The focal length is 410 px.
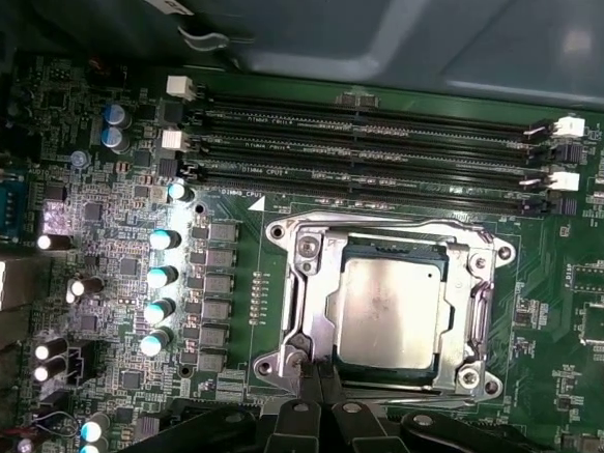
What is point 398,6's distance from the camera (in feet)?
0.393

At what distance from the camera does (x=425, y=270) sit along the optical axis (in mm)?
161

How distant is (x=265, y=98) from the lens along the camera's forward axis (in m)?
0.164

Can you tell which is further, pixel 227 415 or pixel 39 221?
pixel 39 221

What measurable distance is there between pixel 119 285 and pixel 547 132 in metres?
0.179

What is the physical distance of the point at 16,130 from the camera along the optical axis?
0.150 metres

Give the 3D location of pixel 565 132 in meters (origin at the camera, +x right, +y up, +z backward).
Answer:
(0.099, 0.035, -0.155)

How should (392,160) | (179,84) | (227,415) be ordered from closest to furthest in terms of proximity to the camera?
1. (227,415)
2. (179,84)
3. (392,160)

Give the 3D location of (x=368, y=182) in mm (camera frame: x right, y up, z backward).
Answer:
(27, 18, -168)

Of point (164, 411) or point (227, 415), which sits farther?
point (164, 411)

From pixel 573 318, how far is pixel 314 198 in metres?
0.120

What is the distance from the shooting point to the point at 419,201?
168 mm

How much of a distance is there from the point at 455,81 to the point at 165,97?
115 millimetres

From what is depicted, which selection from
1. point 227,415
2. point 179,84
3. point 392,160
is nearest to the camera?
point 227,415

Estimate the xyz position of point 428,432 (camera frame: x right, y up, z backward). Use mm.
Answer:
(31, -50, -98)

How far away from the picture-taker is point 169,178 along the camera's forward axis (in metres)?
0.165

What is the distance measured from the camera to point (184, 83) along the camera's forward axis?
148 mm

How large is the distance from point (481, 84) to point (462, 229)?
0.188ft

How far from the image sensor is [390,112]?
16.7cm

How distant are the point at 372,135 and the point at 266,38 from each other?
54 mm

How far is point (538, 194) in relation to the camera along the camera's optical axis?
0.545ft

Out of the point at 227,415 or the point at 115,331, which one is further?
the point at 115,331

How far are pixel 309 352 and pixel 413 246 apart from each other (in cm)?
6.0
